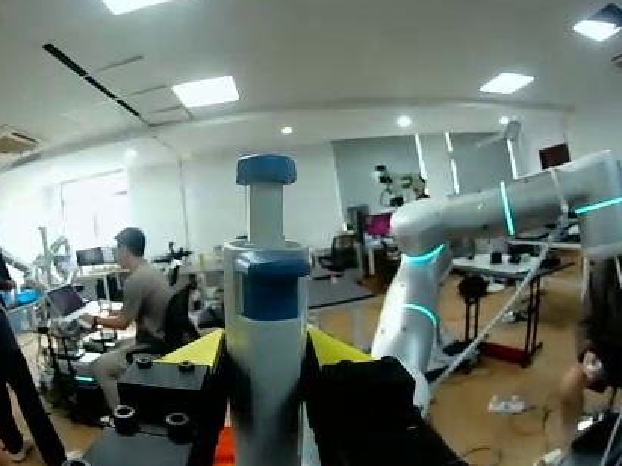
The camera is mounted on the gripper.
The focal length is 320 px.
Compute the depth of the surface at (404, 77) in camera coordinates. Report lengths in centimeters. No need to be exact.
323 centimeters.
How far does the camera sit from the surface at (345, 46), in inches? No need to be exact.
95 inches.
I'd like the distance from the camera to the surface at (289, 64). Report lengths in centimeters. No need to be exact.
265 centimeters.
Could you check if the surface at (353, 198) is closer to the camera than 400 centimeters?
No.
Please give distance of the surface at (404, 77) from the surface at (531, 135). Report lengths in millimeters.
4133 millimeters.
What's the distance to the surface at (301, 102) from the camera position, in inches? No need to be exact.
146 inches.
